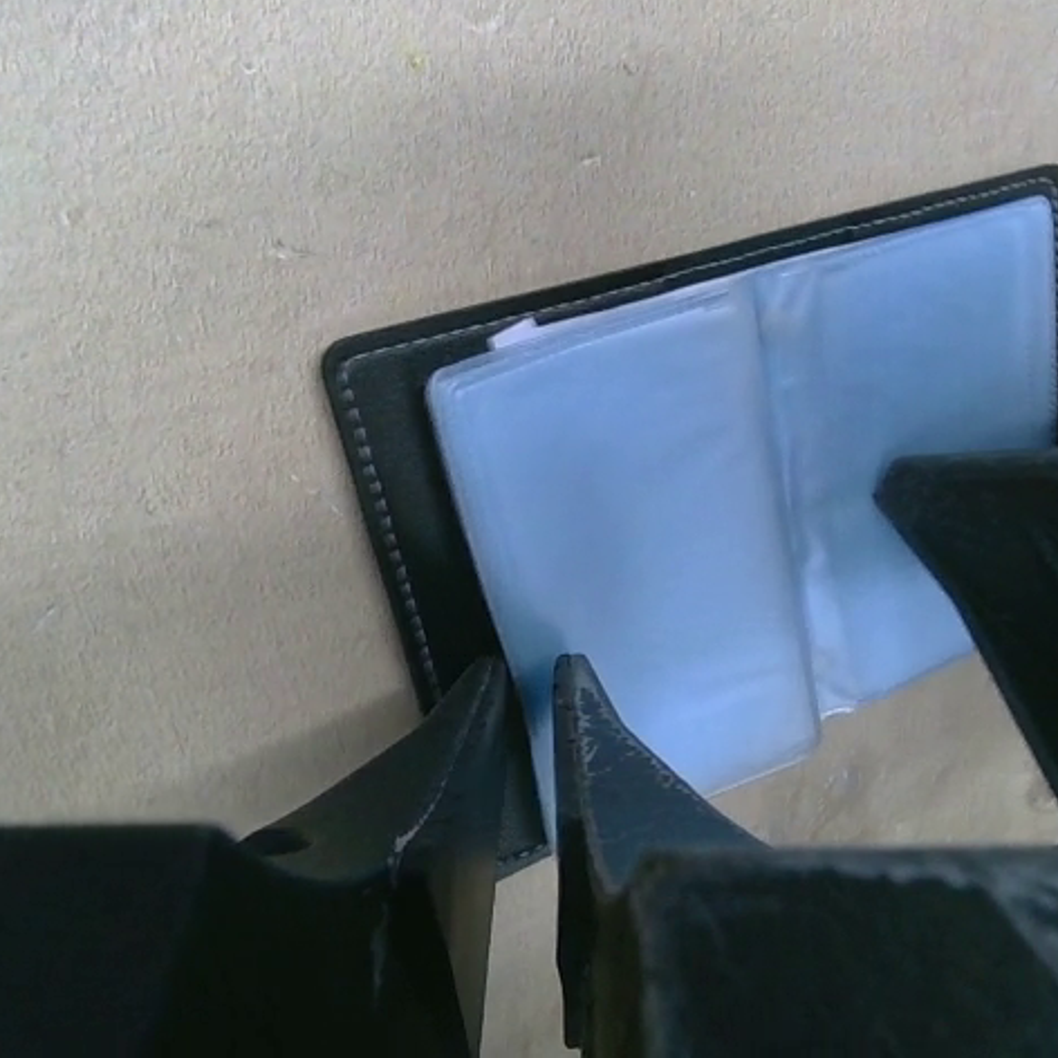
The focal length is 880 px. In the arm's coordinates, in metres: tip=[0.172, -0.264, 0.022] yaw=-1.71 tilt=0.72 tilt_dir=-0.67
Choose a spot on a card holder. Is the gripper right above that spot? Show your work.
Card holder: pixel (375, 373)
Going straight down, the gripper lands at: (507, 652)
Offset right in the picture ≈ -0.022 m
Offset up in the picture ≈ 0.050 m
Picture right, in the arm's axes = (cos(yaw), sin(yaw)) = (cos(-1.71), sin(-1.71)) = (-0.139, -0.990)
Picture up, in the arm's axes = (-sin(yaw), cos(yaw)) = (0.990, -0.139)
Move = offset right * picture right + offset up * picture up = -0.022 * (-0.139, -0.990) + 0.050 * (0.990, -0.139) = (0.053, 0.015) m
Goal = tip + move = (0.172, -0.264) + (0.053, 0.015) = (0.225, -0.249) m
Distance to move = sqrt(0.053^2 + 0.015^2) = 0.055 m
Lined up (within 0.02 m)? 0.055 >= 0.02, so no
